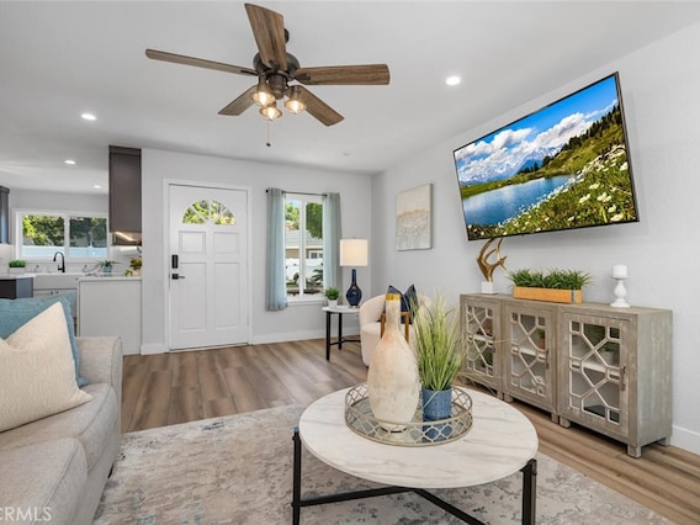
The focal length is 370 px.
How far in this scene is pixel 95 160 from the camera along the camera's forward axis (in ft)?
17.2

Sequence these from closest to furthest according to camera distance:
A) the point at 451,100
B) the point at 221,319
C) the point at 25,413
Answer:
the point at 25,413 → the point at 451,100 → the point at 221,319

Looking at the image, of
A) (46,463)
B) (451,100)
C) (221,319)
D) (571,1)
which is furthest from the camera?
(221,319)

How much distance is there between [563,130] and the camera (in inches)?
96.6

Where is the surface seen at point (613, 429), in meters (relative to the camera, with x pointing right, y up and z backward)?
(1.54, -0.97, -2.12)

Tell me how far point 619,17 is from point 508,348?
7.28 feet

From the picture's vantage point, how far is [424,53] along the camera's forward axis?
243 cm

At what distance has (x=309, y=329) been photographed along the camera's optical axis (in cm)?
548

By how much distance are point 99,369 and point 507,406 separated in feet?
6.26

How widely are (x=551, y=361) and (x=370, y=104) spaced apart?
247 cm

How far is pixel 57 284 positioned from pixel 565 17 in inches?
339

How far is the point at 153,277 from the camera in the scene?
4628 mm

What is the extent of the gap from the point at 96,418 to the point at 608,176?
115 inches

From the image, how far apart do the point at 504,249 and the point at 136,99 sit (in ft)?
11.4

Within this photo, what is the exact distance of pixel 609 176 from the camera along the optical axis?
2.24 meters

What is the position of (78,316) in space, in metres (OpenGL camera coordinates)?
(-3.11, -0.61, -4.42)

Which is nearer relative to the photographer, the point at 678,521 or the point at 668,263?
the point at 678,521

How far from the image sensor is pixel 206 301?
4892mm

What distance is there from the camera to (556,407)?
2474 mm

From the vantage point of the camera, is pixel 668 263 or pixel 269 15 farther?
pixel 668 263

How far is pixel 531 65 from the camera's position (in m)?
2.56

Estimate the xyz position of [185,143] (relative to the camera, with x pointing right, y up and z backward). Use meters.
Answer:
(-1.87, 1.36, -4.36)

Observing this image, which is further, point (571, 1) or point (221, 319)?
point (221, 319)
